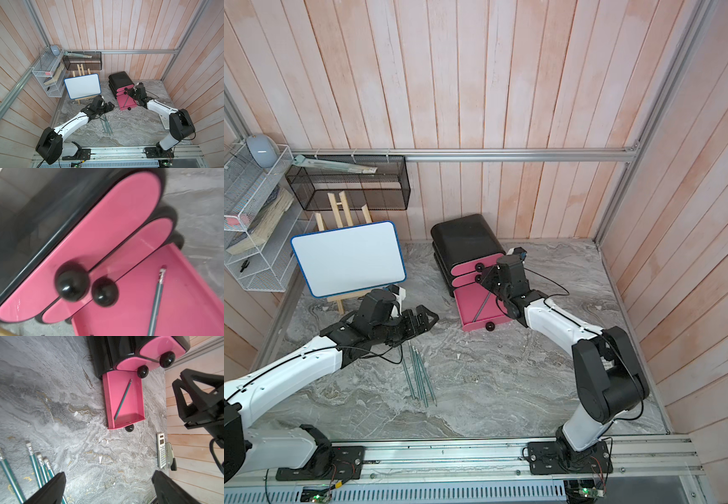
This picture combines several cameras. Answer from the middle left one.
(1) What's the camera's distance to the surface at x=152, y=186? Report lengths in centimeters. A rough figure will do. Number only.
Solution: 12
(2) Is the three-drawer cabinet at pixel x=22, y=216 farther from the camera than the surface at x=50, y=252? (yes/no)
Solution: yes
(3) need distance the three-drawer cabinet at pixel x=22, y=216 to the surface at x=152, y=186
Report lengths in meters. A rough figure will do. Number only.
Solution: 0.12
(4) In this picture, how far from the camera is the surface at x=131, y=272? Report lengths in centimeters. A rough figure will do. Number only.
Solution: 26
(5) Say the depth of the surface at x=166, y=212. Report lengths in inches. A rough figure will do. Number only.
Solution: 6
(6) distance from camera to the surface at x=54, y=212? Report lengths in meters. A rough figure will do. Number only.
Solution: 0.12
